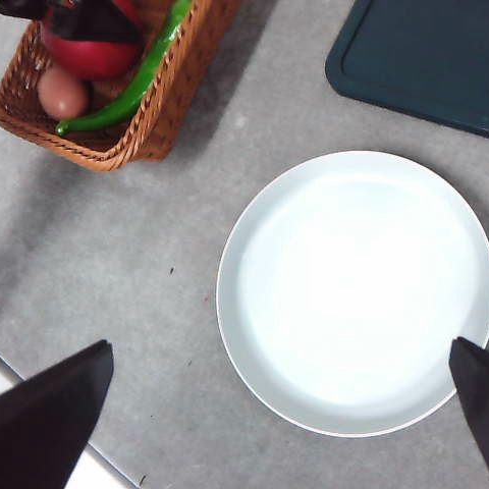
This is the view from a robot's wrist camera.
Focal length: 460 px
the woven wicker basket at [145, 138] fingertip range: 11 inches
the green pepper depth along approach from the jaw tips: 12 inches
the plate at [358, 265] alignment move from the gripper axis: Right: 2 inches; down: 2 inches
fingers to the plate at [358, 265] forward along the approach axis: 7 inches
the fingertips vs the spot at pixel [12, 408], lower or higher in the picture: Higher
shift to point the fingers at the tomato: Left: 6 inches; up: 3 inches
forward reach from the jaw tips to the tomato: 12 inches
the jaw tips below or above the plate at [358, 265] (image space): Below
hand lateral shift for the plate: Right: 2 inches
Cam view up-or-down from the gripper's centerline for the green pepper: Up
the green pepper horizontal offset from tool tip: Left: 5 inches
